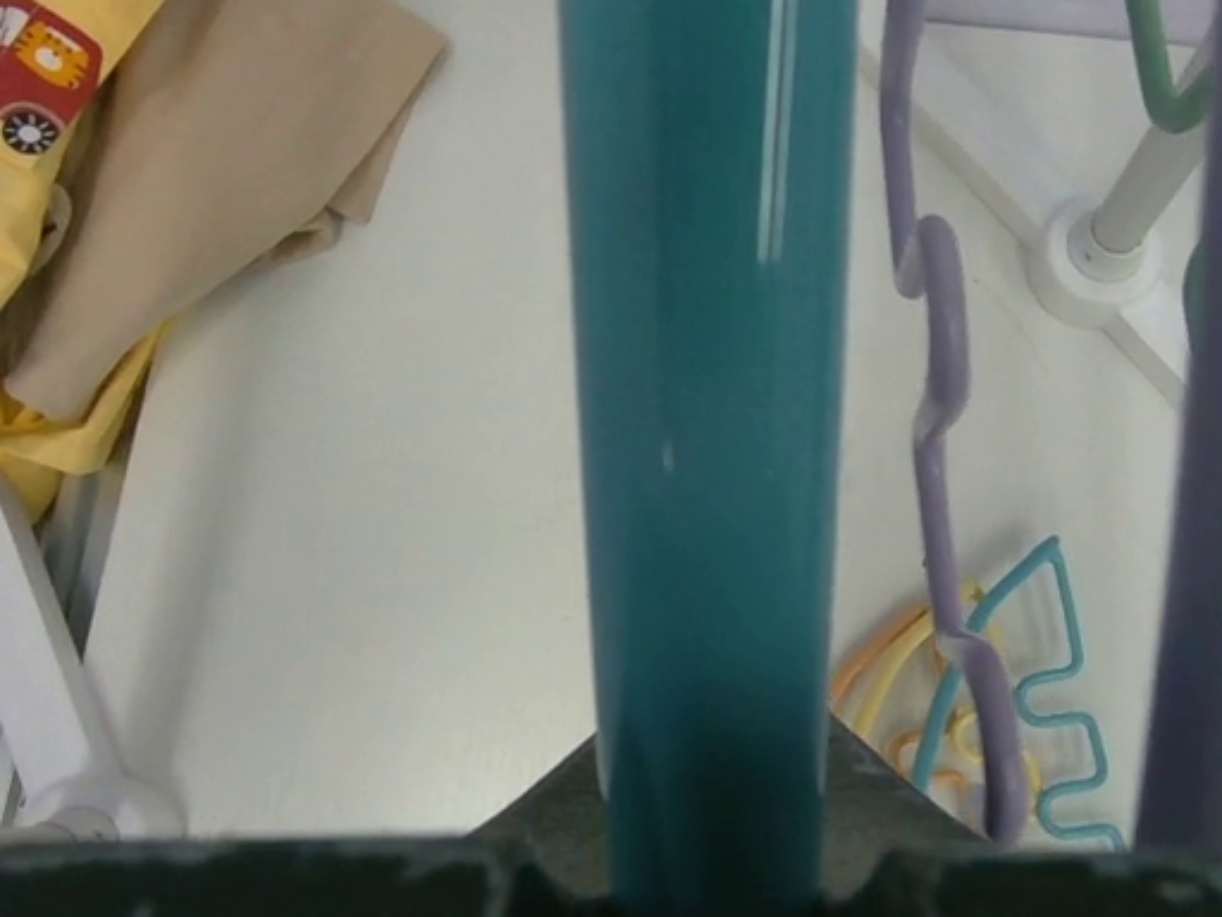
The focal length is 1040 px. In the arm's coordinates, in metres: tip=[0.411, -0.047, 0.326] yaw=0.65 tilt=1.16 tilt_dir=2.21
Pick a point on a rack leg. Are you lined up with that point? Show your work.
Rack leg: pixel (13, 629)
Spot straight below the gripper: (727, 640)
Offset right in the picture: about -0.301 m
Offset up in the picture: about 0.050 m
Picture right, in the arm's axes = (cos(yaw), sin(yaw)) = (cos(0.65), sin(0.65)) = (0.796, 0.605)
Picture up, in the arm's axes = (-sin(yaw), cos(yaw)) = (-0.605, 0.796)
Move = offset right * picture right + offset up * picture up = -0.301 * (0.796, 0.605) + 0.050 * (-0.605, 0.796) = (-0.270, -0.142) m
Target = tip + move = (0.411, -0.047) + (-0.270, -0.142) = (0.141, -0.189) m
Distance to move = sqrt((-0.270)^2 + (-0.142)^2) = 0.305 m
Lined up (within 0.02 m)? 0.305 >= 0.02, so no
